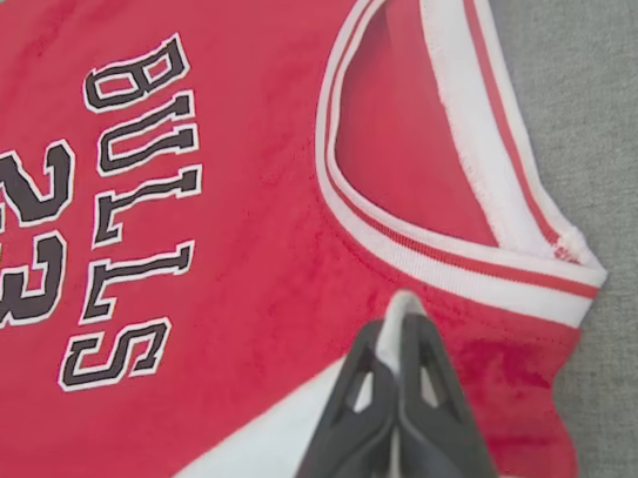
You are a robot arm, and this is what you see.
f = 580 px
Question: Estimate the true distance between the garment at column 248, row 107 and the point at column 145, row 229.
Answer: The segment joining the garment at column 248, row 107 and the point at column 145, row 229 has a length of 6 cm.

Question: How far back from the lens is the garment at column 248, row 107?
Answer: The camera is separated from the garment at column 248, row 107 by 22 cm.

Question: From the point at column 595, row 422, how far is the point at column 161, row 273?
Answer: distance from the point at column 595, row 422 to the point at column 161, row 273 is roughly 16 cm

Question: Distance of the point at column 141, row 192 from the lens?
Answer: In camera coordinates, the point at column 141, row 192 has a depth of 24 cm.

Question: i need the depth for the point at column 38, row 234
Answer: Relative to the camera, the point at column 38, row 234 sits at a depth of 27 cm.

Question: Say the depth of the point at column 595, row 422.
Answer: The camera sees the point at column 595, row 422 at a depth of 14 cm.

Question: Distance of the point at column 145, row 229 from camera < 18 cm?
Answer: No

